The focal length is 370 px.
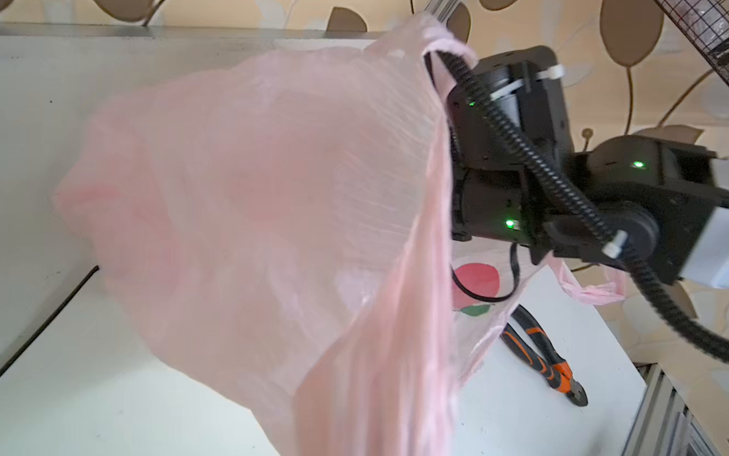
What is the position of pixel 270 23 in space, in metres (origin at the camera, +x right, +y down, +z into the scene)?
(-0.139, -0.287, 0.539)

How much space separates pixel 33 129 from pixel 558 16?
2.315ft

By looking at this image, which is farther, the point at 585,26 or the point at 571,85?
the point at 571,85

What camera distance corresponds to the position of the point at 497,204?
0.25 metres

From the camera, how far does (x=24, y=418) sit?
9.74 inches

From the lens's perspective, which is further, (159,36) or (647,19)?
(647,19)

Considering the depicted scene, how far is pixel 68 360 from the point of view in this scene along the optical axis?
268mm

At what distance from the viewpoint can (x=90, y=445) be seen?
10.11 inches

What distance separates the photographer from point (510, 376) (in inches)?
18.05

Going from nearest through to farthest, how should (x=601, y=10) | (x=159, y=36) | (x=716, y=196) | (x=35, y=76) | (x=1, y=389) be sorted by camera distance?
(x=716, y=196) → (x=1, y=389) → (x=35, y=76) → (x=159, y=36) → (x=601, y=10)

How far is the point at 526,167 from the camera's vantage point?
227mm

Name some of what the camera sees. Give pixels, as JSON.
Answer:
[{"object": "gathered film", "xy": [365, 394]}]

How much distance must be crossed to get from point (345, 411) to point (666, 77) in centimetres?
65.0

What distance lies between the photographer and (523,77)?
0.687 ft

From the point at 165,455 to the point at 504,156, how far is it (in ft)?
0.99

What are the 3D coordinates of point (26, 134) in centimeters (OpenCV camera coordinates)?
(-28.9, -7.6, 32.1)

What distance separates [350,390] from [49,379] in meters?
0.27

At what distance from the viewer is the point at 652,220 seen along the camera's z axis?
7.47 inches
